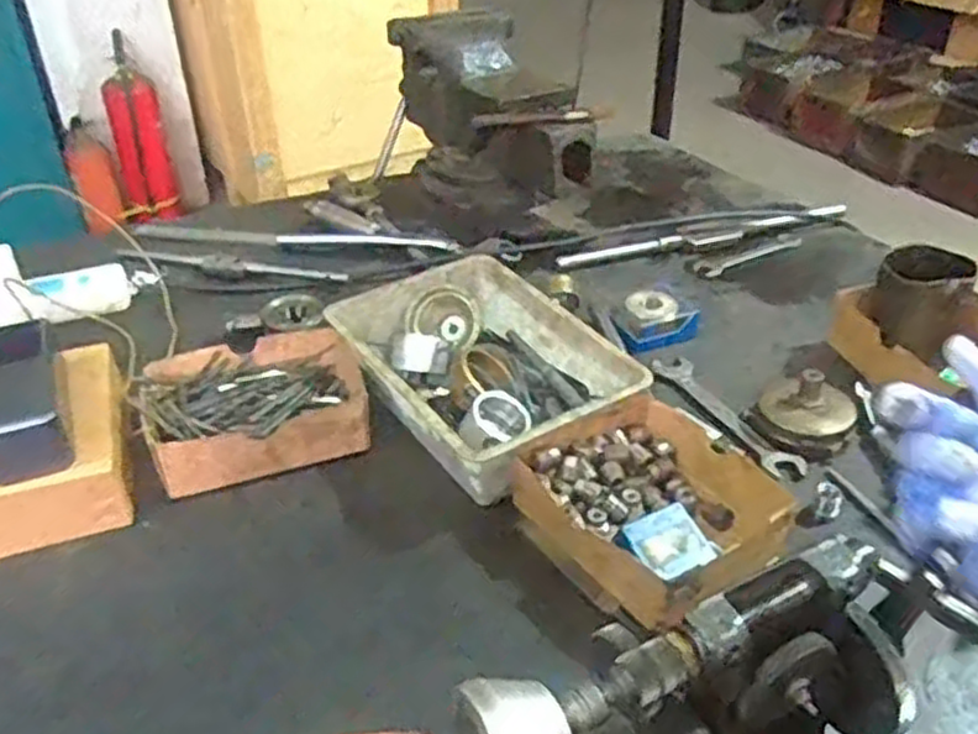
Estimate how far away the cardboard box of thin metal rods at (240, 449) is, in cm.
71.4
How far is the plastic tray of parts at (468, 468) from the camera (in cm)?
72.8
